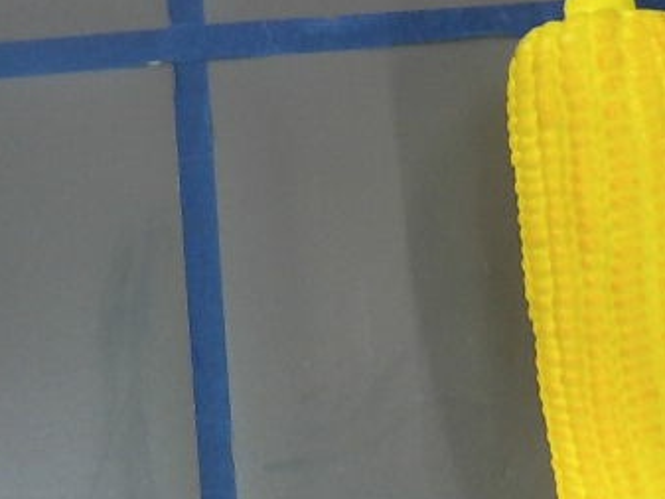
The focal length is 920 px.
Relative to the camera, the cob at (x=630, y=365) sits at a depth of 0.211 m.
In camera coordinates, pixel (x=385, y=115) has a depth of 0.257 m.
The distance between the lens and pixel (x=377, y=4) is 0.259 m.
Of the pair pixel (x=608, y=168) and pixel (x=369, y=340), the one farther out is pixel (x=369, y=340).
Pixel (x=636, y=399) lies at roughly 0.210 m from the camera.
Judging by eye, pixel (x=227, y=375) is 0.256 m from the camera.
The photo places pixel (x=34, y=46) at a depth of 0.264 m.
From the cob at (x=630, y=365) to pixel (x=34, y=46) it is 0.181 m.
